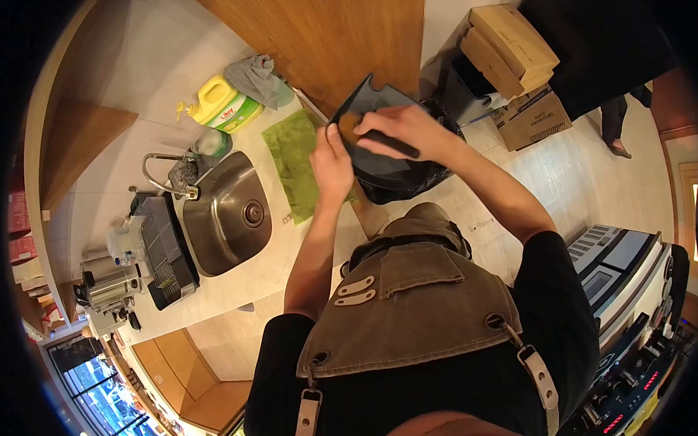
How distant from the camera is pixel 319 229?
1.314 feet

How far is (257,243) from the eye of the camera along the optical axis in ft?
3.066

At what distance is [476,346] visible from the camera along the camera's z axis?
0.167 m

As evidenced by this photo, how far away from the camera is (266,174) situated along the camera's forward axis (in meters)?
0.639

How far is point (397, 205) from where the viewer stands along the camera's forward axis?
4.805ft

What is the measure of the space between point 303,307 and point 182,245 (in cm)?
68.0

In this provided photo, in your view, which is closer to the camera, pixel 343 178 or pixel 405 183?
pixel 343 178

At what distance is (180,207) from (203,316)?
1.501 feet

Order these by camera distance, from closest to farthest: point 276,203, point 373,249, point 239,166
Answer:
point 373,249, point 276,203, point 239,166

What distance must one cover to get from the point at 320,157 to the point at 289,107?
350 mm

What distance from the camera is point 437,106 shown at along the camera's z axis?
855 mm

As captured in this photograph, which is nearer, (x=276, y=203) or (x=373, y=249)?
(x=373, y=249)

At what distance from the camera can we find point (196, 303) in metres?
0.761

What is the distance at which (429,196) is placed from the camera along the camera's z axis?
142.5cm

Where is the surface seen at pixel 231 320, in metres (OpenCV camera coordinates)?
(-1.090, 0.926, 1.770)

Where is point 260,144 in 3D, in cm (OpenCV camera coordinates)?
(-27.1, -22.3, 64.1)

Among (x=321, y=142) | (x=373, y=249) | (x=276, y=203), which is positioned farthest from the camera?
(x=276, y=203)

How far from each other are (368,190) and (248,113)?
561mm

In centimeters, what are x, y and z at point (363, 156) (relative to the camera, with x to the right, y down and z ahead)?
(2.7, -11.4, 42.2)

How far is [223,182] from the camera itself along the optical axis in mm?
872

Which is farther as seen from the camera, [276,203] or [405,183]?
[276,203]

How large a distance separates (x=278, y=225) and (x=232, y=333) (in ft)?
6.138

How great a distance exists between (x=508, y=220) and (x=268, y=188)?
60.4 centimetres
